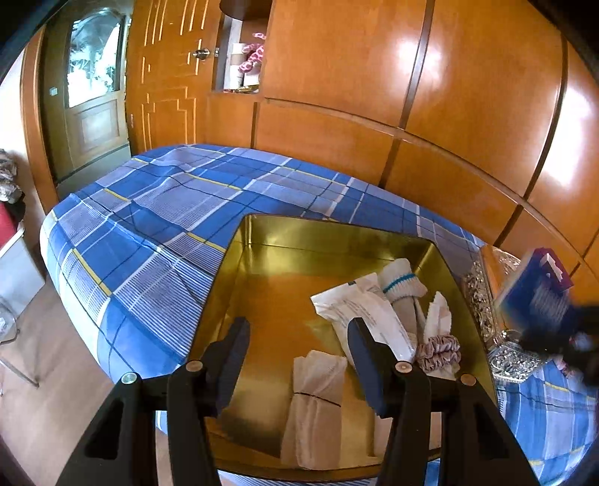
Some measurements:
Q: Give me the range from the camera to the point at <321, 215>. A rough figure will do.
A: 16 inches
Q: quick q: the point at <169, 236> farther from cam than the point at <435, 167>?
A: no
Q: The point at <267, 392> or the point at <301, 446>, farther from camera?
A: the point at <267, 392>
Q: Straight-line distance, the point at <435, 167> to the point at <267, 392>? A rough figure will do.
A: 22 inches
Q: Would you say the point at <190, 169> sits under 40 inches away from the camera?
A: yes
